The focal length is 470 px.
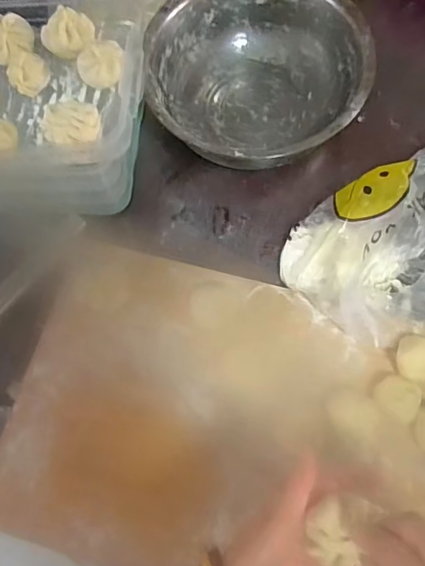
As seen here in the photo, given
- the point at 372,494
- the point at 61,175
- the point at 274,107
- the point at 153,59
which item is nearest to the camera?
the point at 372,494

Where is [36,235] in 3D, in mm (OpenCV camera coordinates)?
(-228, -60, 608)

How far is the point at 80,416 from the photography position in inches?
20.97

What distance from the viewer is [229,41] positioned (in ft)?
2.287

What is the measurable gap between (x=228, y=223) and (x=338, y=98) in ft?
0.767

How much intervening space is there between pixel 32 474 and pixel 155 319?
220mm

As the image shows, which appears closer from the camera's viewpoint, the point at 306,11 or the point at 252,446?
the point at 252,446

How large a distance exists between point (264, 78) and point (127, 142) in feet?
0.914

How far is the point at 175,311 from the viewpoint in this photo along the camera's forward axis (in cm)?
56.5

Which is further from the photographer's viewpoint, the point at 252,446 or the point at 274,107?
the point at 274,107

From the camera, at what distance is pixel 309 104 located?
68.1 cm

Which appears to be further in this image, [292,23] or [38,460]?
[292,23]

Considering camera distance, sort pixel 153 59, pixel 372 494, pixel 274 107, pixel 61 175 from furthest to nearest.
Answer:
pixel 274 107, pixel 153 59, pixel 61 175, pixel 372 494

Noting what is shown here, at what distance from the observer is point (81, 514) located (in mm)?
493

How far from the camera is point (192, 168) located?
660mm

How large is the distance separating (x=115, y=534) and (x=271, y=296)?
1.039ft

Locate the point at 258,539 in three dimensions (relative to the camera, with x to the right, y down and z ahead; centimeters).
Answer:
(3.3, 18.3, 32.6)

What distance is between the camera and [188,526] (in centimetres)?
48.5

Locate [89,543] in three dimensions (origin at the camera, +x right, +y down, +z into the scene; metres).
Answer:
(-0.130, 0.275, 0.481)

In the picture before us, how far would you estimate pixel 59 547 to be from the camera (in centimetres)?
48.0

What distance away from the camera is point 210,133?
675 millimetres

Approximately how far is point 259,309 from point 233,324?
36 millimetres

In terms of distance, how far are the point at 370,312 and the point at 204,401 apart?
0.211 metres
